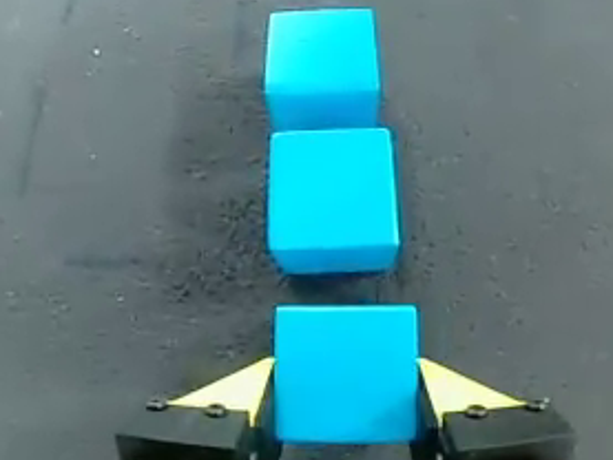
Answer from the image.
(1) Please tell me the depth of the spot at pixel (596, 34) as seen from the camera. Roughly is fine.
Solution: It's 0.15 meters away.
(2) 0.073 meters — is the spot at pixel (206, 317) closer than that to the camera? Reply YES or NO.
Solution: NO
(3) At what distance from the camera does the spot at pixel (419, 120) appear? Roughly is fine.
Solution: It's 0.15 meters away.
(4) I want to know how far the spot at pixel (63, 102) is from the camera. Roughly is fine.
Solution: It's roughly 0.16 meters from the lens.
